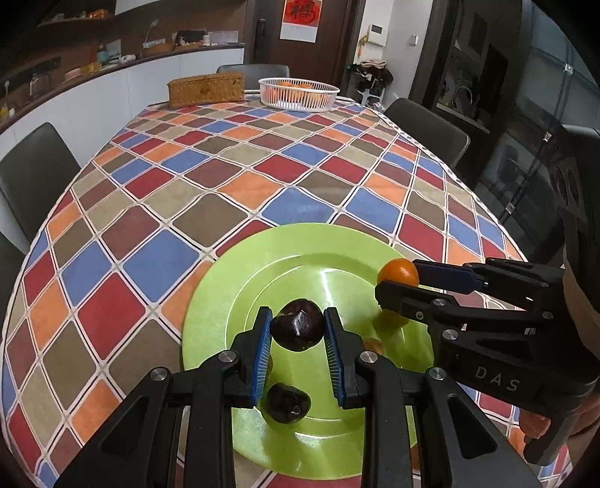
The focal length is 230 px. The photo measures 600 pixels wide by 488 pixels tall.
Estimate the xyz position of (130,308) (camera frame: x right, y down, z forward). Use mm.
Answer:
(-151, 48, 165)

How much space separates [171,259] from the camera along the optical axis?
0.205 metres

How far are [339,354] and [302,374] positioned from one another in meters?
0.087

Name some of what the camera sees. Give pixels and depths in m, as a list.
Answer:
- green plate (232,285): 0.180 m
- dark chestnut (297,330): 0.103 m
- white basket (299,94): 0.552 m
- wicker box (204,89): 0.550 m

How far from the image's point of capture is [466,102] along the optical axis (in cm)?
173.6

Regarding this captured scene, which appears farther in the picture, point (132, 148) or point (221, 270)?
point (132, 148)

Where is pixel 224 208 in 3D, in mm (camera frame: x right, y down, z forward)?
(-87, -55, 261)

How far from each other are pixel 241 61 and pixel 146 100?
2.541 ft

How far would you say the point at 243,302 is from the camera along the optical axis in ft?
0.580

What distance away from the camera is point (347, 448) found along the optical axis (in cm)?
10.9

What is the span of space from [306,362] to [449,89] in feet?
9.745

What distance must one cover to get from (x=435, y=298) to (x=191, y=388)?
0.400 ft

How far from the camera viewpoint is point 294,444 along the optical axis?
110 millimetres

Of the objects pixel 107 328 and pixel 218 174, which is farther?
pixel 218 174

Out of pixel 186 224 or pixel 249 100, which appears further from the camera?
pixel 249 100

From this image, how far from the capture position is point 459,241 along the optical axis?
28.6cm

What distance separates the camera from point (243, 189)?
28.9 centimetres

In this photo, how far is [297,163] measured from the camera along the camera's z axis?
353 millimetres
